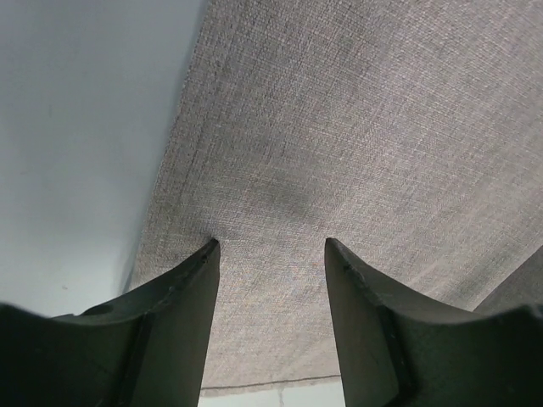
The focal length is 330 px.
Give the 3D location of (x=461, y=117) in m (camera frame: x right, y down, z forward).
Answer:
(0.082, -0.039, 0.138)

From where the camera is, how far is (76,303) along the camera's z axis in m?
0.141

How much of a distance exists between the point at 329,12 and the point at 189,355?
114mm

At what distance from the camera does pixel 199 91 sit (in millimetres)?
102

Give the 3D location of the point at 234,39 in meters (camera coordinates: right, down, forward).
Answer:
(-0.011, -0.050, 0.096)

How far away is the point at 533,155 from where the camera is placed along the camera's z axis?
166 mm

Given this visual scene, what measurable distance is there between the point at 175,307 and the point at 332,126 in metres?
0.085

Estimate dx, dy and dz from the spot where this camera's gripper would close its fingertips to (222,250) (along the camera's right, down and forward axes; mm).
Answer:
(-21, 2, -2)

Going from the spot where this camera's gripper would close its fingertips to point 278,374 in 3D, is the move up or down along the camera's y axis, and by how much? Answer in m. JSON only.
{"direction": "down", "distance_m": 0.103}

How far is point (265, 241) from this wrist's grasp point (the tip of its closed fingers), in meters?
0.003

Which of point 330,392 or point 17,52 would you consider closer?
point 17,52

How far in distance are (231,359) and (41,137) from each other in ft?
0.536

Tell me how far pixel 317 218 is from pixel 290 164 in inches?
1.34

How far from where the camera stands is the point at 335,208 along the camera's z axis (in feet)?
0.494

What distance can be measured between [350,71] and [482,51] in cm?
5.6

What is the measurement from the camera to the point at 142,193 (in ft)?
0.389

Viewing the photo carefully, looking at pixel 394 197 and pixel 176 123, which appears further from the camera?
pixel 394 197

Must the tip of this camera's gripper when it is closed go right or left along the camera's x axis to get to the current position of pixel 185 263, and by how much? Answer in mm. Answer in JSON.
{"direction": "left", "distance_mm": 27}

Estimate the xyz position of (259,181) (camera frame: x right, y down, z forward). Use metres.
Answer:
(-0.005, -0.010, 0.130)

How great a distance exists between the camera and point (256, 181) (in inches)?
5.11

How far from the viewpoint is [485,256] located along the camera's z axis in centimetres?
21.4

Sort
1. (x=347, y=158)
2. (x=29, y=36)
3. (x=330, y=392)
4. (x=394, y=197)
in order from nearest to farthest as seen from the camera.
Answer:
(x=29, y=36)
(x=347, y=158)
(x=394, y=197)
(x=330, y=392)

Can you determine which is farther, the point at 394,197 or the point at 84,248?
the point at 394,197

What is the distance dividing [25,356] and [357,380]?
0.265 ft

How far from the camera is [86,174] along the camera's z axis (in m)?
0.108

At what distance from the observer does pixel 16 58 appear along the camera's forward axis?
8.4cm

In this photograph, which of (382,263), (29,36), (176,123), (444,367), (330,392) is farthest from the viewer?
(330,392)
